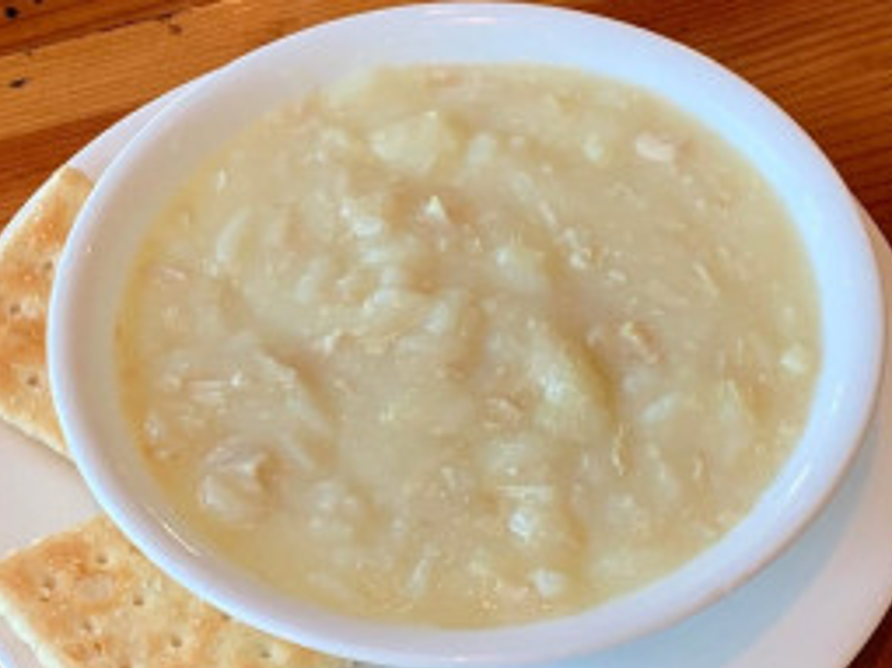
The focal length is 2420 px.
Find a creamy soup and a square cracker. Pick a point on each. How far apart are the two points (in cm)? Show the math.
Creamy soup: pixel (466, 340), depth ≈ 43.2 cm
Square cracker: pixel (141, 641), depth ≈ 42.7 cm
Gap in the image plane ≈ 7.8 cm
Depth gap = 43.2 − 42.7 = 0.5 cm
Total distance = √(gap in the image plane² + depth gap²) = √(7.8² + 0.5²) = 7.8 cm
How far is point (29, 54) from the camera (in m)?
0.548
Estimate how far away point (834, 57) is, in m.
0.546
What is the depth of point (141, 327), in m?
0.441
